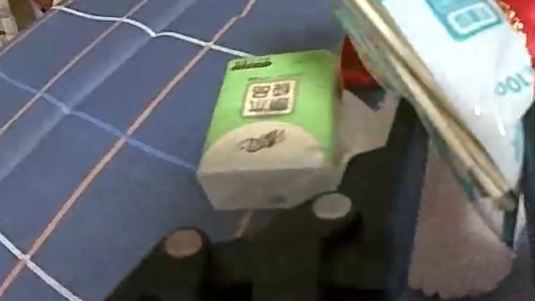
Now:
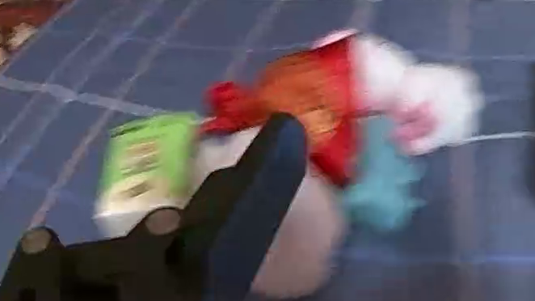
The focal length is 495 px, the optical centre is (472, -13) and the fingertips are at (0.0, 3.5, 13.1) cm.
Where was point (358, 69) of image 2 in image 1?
out of view
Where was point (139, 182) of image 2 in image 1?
[265, 132]
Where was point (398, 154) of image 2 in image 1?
out of view
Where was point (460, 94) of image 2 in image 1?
out of view
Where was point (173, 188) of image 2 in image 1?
[314, 144]
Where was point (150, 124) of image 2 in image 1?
[277, 61]
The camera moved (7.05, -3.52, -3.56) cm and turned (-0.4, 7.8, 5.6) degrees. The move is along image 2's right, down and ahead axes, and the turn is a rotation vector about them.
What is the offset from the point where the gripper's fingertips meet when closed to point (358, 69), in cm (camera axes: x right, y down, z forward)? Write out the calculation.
Match in image 1: out of view, so can't triangulate
Estimated depth ≈ 26.7 cm
Right of the camera ≈ -6.3 cm
Down from the camera ≈ 4.5 cm
Offset = (right, down, depth) - fingertips = (-6.3, 4.5, 26.7) - (0.0, 3.5, 13.1) = (-6.3, 1.0, 13.6) cm
Is that point where the fingertips would close? no
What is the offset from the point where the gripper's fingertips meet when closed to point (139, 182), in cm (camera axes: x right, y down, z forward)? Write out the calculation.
Match in image 1: (265, 132)
Lens distortion: too large to triangulate
Estimated depth ≈ 17.6 cm
Right of the camera ≈ -15.2 cm
Down from the camera ≈ 8.9 cm
Offset = (right, down, depth) - fingertips = (-15.2, 8.9, 17.6) - (0.0, 3.5, 13.1) = (-15.2, 5.4, 4.5) cm
Is that point where the fingertips would close? no
